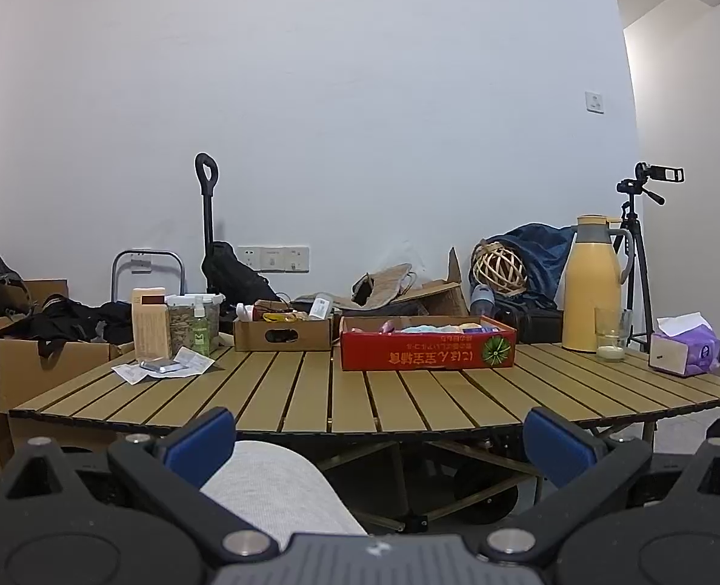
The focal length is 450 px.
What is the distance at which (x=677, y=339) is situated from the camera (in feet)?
2.186

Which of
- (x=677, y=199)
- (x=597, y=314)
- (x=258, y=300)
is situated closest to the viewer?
(x=597, y=314)

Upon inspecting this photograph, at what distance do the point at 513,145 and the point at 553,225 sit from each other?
343mm

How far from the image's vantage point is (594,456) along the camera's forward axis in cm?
9.2

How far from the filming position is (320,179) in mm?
1554

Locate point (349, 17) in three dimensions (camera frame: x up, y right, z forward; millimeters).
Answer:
(1055, -52, 1513)

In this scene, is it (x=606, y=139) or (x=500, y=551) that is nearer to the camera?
(x=500, y=551)

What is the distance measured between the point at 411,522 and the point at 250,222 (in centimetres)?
120.4

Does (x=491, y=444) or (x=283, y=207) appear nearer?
(x=491, y=444)

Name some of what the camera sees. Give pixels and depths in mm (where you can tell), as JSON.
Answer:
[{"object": "tissue box", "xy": [685, 351], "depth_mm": 642}, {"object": "yellow jug", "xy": [593, 284], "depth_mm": 894}, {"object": "glass", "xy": [612, 335]}, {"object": "slatted table", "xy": [383, 399], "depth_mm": 641}, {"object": "red box", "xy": [427, 351], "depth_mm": 798}]

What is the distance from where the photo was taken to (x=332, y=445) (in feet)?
1.943

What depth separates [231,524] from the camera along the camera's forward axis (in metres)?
0.064

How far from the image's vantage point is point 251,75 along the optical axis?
4.943 ft

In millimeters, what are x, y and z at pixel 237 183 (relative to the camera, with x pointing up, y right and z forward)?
(386, -435, 1537)

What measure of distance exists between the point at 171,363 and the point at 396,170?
1.069 metres

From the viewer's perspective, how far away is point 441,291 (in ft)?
3.721

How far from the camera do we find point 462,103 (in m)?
1.563

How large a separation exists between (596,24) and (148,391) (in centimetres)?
215.3
